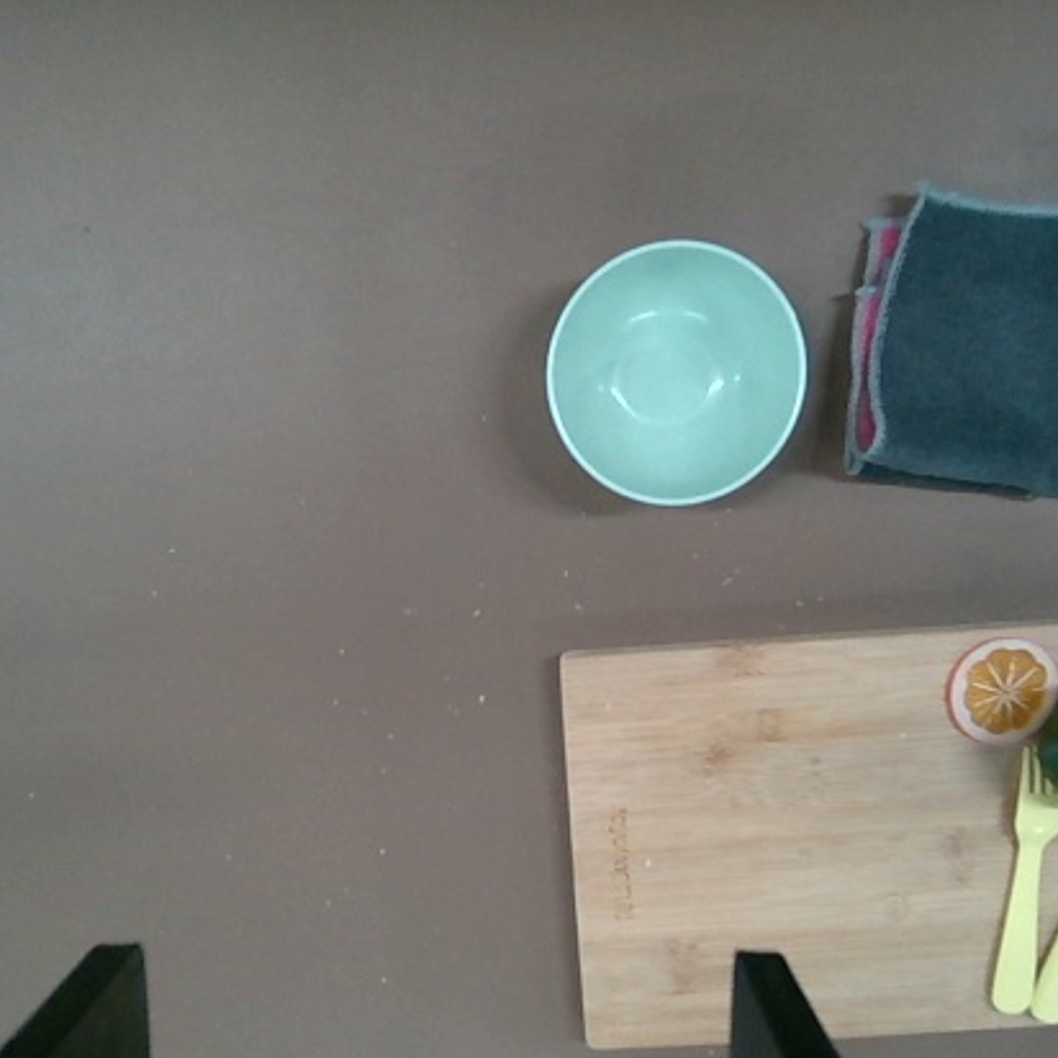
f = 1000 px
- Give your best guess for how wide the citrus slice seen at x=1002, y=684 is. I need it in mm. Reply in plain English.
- A grasp on the citrus slice seen at x=1002, y=684 requires a jaw opening of about 56 mm.
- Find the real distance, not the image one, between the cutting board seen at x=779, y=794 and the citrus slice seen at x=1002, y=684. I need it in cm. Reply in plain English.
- Measured point to point, the cutting board seen at x=779, y=794 and the citrus slice seen at x=1002, y=684 are 12.9 cm apart.
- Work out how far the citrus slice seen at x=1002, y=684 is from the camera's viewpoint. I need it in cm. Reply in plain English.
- Along the camera's viewing axis, the citrus slice seen at x=1002, y=684 is 51.7 cm out.
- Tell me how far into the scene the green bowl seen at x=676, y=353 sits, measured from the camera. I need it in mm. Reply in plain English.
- The green bowl seen at x=676, y=353 lies at roughly 492 mm from the camera.
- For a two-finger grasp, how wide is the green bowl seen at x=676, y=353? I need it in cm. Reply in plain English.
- A gripper closing on the green bowl seen at x=676, y=353 needs an opening of about 11.8 cm.
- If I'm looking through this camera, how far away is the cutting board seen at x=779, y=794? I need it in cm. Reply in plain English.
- The camera is separated from the cutting board seen at x=779, y=794 by 53.9 cm.
